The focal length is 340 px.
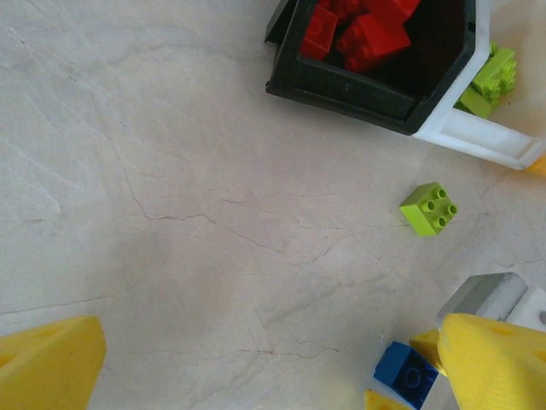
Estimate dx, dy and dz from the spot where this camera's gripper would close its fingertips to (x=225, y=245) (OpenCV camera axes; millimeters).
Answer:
(-29, -9, 130)

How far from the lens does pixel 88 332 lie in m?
0.086

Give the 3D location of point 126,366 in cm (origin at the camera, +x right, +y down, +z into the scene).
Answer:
(-8.3, 9.4, 19.4)

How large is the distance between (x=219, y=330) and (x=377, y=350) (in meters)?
0.123

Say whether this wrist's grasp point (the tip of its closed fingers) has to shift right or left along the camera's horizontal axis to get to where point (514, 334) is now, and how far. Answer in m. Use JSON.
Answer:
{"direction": "right", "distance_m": 0.056}

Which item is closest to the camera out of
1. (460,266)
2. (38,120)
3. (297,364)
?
(38,120)

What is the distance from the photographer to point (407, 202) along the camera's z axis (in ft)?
0.893

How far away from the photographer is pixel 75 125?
0.201 metres

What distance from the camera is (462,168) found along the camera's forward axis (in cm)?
30.4

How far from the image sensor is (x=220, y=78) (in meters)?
0.236

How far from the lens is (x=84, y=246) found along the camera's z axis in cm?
19.4

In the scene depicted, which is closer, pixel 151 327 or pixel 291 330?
pixel 151 327

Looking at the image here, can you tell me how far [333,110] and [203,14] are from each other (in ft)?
0.380

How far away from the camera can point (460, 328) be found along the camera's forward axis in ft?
0.275

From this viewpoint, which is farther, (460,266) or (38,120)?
(460,266)

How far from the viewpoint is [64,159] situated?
196 mm

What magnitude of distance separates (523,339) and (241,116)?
203 millimetres

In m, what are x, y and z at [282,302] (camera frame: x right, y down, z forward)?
(0.010, 0.067, 0.231)

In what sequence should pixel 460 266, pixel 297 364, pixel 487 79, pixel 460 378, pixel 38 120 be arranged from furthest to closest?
pixel 460 266, pixel 487 79, pixel 297 364, pixel 38 120, pixel 460 378

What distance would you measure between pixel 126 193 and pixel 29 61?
9.5cm

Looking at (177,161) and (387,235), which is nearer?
(177,161)

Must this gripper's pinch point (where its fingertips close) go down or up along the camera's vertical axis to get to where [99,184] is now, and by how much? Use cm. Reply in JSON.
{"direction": "up", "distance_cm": 4.8}

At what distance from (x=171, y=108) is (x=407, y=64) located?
7.06 inches

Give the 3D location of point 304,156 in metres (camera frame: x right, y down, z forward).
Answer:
(0.028, -0.037, 0.251)

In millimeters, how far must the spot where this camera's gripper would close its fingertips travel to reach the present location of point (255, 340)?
140

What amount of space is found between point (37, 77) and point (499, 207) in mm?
383

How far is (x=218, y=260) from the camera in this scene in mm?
220
